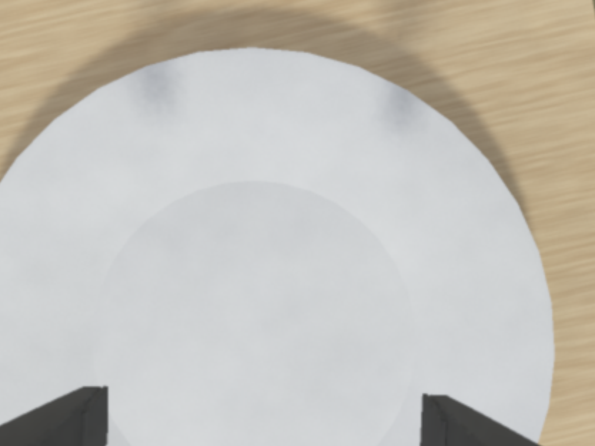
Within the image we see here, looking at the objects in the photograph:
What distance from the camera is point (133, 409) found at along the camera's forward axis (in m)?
0.231

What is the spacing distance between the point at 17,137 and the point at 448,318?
0.200 meters

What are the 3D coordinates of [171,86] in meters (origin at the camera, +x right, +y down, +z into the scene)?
(-0.050, -0.054, 0.212)

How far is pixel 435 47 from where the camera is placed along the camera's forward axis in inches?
9.16

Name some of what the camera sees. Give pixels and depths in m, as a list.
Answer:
- plate (253, 274): 0.230 m

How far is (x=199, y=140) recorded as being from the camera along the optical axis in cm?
22.1

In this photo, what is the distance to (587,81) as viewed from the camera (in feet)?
0.773

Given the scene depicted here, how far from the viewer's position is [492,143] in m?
0.235

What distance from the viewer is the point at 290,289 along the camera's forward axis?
0.759 ft

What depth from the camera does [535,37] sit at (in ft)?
0.767

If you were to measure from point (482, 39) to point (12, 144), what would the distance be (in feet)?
0.681

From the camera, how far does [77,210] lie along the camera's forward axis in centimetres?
21.9

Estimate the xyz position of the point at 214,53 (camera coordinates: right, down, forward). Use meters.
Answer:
(-0.033, -0.067, 0.210)

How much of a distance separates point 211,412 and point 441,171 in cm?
14.1
